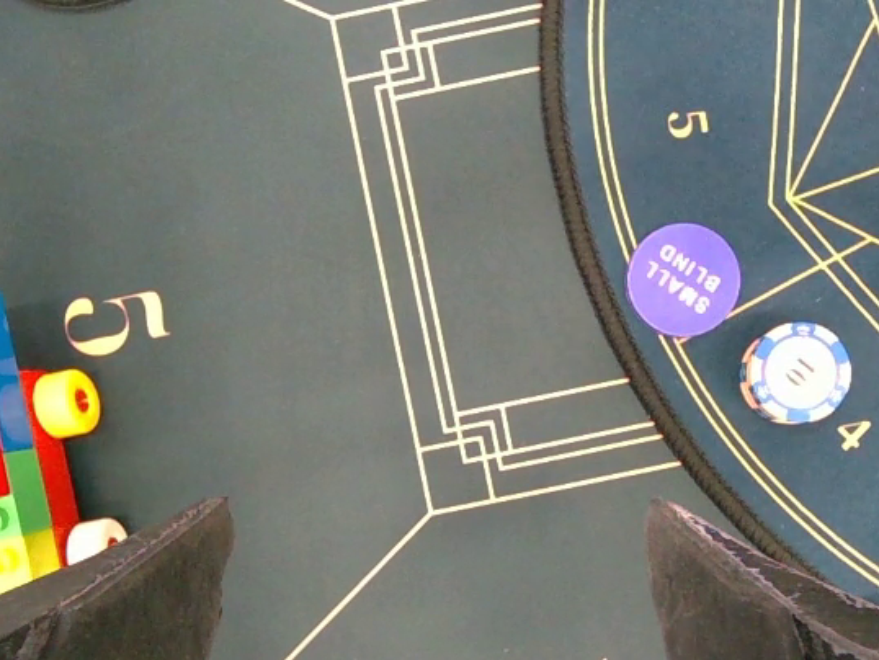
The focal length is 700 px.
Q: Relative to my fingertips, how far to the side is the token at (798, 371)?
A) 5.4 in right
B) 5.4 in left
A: A
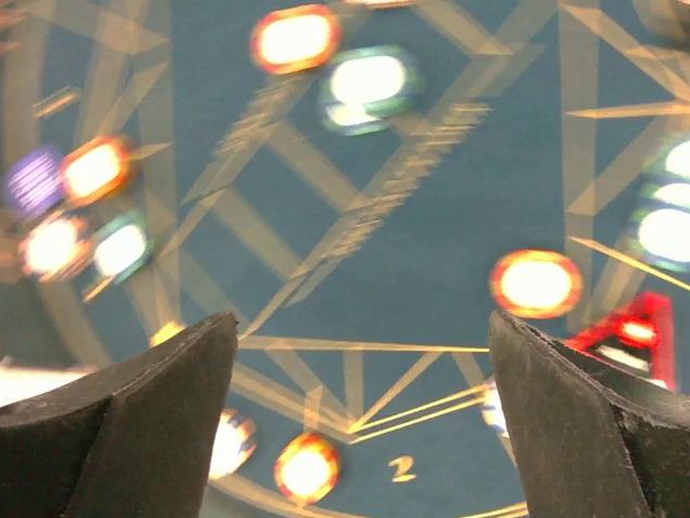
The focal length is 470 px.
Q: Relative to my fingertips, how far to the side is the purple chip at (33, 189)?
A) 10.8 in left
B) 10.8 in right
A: A
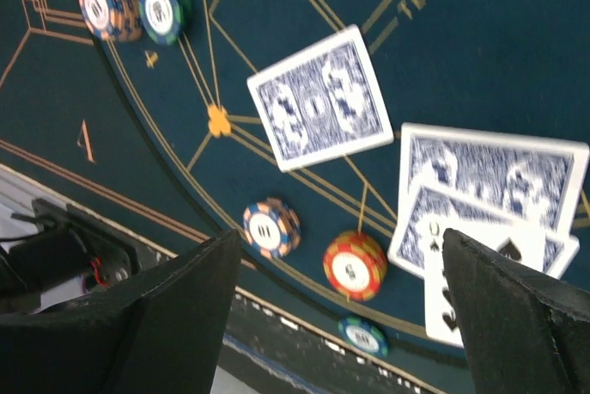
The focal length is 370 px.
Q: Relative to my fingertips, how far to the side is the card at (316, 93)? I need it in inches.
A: 0.5 in left
